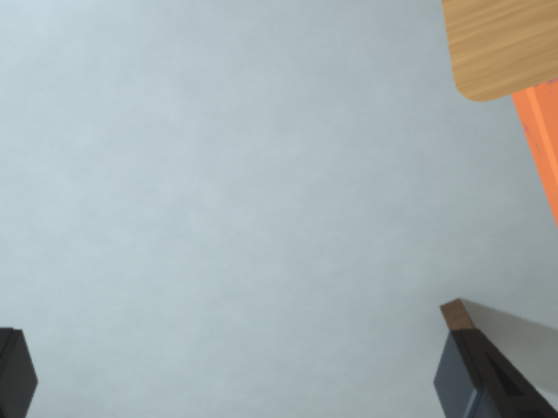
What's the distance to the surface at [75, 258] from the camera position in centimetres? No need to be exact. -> 131
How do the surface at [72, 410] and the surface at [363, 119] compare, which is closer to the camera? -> surface at [363, 119]
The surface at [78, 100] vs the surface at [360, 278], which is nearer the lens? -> surface at [78, 100]
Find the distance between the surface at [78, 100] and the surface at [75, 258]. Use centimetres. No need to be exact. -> 42
